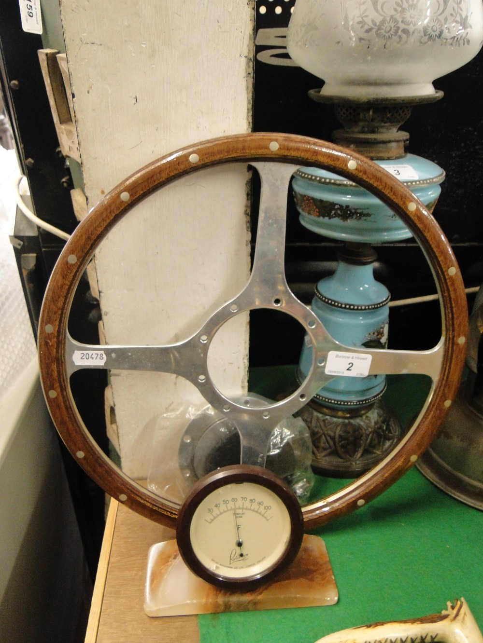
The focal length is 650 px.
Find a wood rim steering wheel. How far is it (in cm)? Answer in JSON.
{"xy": [254, 294], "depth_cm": 54.3}
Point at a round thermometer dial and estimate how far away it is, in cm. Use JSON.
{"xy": [239, 526], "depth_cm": 56.4}
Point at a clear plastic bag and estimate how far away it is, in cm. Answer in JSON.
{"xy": [220, 448], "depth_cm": 62.2}
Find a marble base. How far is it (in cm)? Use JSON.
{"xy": [214, 600], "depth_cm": 57.9}
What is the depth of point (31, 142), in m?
0.712
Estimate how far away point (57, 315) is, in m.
0.522
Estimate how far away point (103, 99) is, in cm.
53.7
